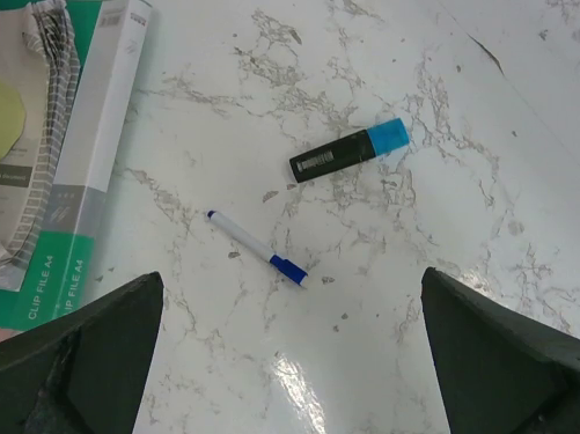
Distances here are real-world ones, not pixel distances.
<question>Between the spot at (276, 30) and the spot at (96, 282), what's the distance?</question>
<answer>~295 mm</answer>
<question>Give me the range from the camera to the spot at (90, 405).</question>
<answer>~97 mm</answer>
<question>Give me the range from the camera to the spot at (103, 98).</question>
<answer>~407 mm</answer>
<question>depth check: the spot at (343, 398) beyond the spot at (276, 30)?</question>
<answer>nope</answer>
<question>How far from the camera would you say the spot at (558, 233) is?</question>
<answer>~376 mm</answer>
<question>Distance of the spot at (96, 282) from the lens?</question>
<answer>~411 mm</answer>
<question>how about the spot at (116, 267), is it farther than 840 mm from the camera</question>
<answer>nope</answer>
